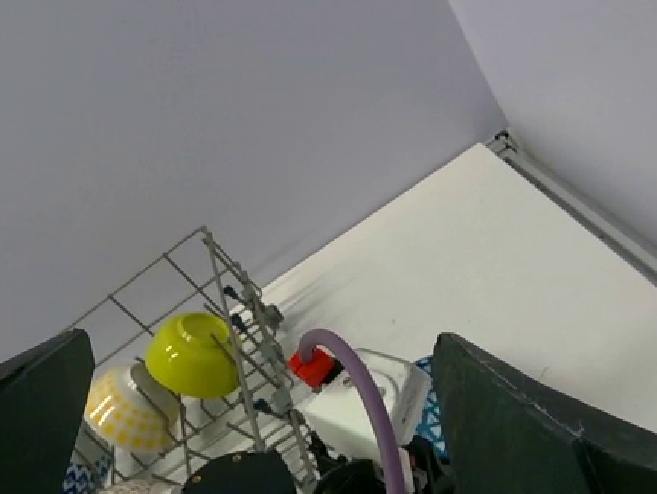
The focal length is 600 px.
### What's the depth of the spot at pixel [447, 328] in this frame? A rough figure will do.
Depth: 62 cm.

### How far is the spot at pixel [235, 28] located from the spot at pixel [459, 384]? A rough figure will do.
Best guess: 62 cm.

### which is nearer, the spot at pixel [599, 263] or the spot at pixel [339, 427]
Pretty sure it's the spot at pixel [339, 427].

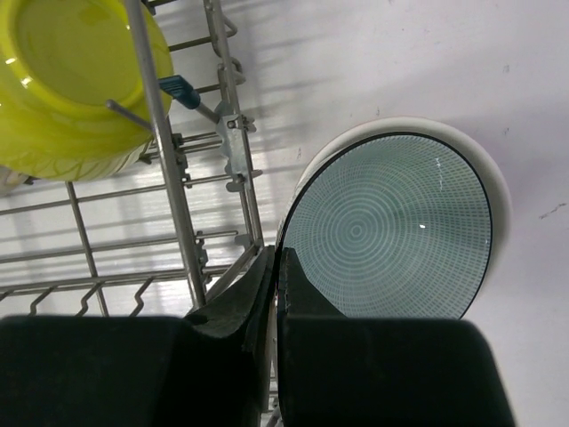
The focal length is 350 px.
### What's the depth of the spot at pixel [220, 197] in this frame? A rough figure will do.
Depth: 28 cm.

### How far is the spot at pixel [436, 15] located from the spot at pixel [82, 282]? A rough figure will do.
Best guess: 34 cm.

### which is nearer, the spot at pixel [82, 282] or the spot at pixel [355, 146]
Pretty sure it's the spot at pixel [355, 146].

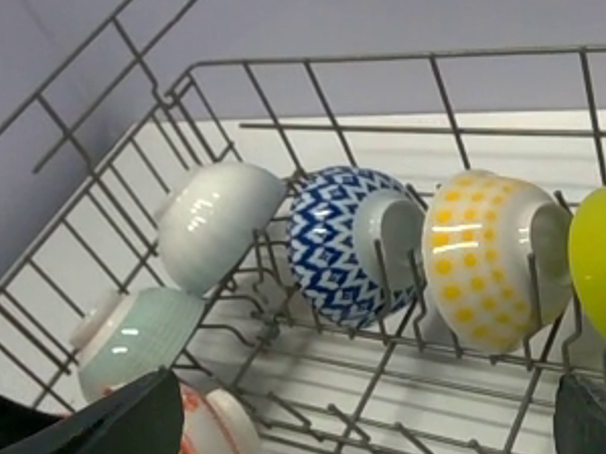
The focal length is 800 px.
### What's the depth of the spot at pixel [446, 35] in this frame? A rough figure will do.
Depth: 72 cm.

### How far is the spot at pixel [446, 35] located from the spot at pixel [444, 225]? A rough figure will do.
Best guess: 31 cm.

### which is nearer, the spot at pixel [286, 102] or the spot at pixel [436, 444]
Pretty sure it's the spot at pixel [436, 444].

